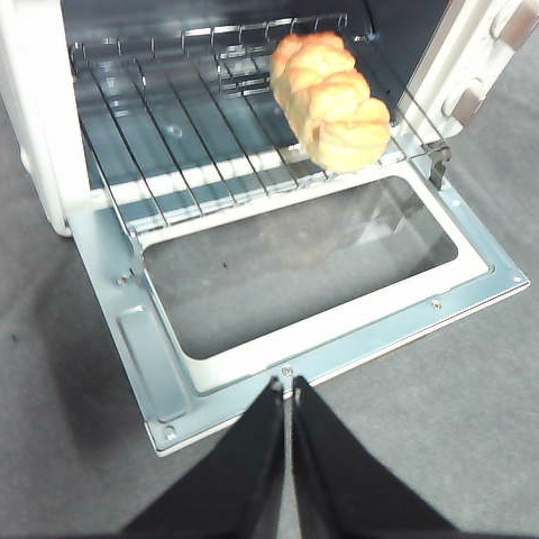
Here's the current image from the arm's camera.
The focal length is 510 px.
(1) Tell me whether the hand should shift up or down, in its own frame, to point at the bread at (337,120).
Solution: up
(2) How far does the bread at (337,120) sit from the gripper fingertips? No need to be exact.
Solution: 0.24 m
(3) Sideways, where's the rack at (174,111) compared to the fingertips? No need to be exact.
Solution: left by 0.10 m
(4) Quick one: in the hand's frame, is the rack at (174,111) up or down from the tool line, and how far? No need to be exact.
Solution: up by 0.05 m
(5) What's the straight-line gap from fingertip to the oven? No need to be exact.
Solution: 0.26 m
